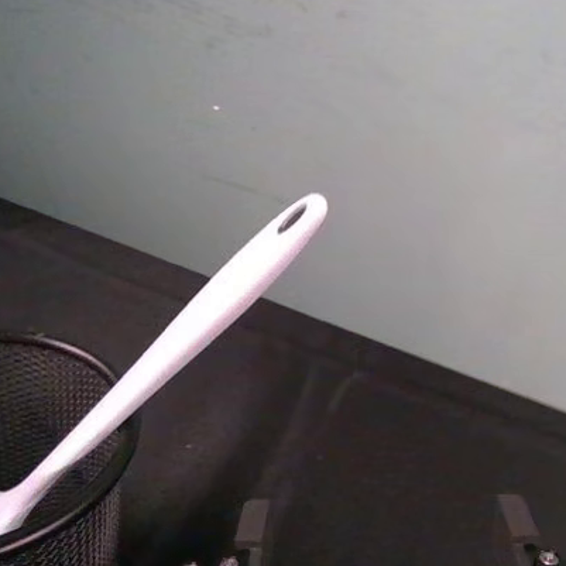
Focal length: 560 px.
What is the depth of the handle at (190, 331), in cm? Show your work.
True size ≈ 11.1 cm
Opposite edges: (23, 499), (323, 199)
Size in the image = √((323 - 23)² + (499 - 199)²) = 424 px
Depth = focal length · true size / size in the image = 560 · 11.1 / 424 = 14.7 cm
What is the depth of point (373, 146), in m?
0.646
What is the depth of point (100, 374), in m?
0.189
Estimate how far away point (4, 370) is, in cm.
19.4
